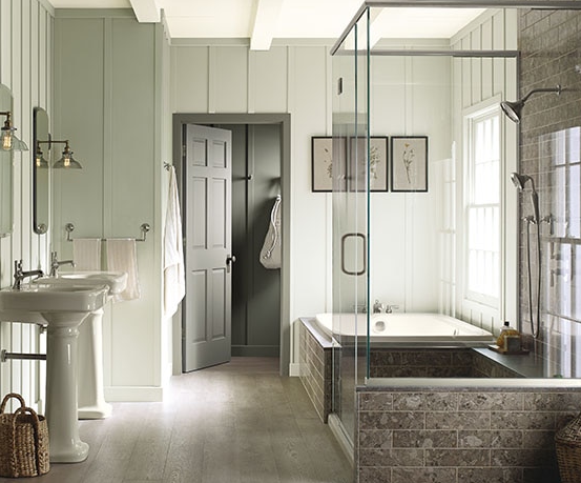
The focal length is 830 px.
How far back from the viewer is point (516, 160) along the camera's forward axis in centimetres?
403

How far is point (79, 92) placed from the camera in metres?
5.53

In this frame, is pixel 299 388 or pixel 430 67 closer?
pixel 430 67

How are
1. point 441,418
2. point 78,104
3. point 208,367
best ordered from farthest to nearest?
point 208,367 → point 78,104 → point 441,418

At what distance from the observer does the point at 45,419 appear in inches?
168

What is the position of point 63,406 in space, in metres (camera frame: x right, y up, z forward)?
(-1.17, -0.85, 4.29)

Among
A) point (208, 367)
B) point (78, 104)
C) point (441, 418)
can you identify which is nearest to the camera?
point (441, 418)

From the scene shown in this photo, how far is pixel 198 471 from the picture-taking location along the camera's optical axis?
13.3 feet

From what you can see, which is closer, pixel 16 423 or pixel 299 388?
pixel 16 423

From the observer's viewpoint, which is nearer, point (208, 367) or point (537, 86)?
point (537, 86)

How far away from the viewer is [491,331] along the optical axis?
4.14 meters

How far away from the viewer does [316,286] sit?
6.55 meters

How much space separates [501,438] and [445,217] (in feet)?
3.57

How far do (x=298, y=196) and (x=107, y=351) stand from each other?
1.90m

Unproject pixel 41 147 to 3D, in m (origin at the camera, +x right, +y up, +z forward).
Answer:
(-1.55, 0.58, 5.13)

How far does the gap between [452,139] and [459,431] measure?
1.41 meters

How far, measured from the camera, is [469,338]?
414 cm

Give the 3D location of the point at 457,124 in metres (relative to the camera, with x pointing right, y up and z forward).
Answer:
(0.83, 0.58, 4.10)

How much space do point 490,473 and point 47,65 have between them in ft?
12.0

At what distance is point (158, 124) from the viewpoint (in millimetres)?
5571

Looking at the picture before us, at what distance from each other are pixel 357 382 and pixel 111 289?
1793 millimetres

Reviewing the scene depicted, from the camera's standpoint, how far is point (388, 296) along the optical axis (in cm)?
409

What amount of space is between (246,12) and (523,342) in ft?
9.65
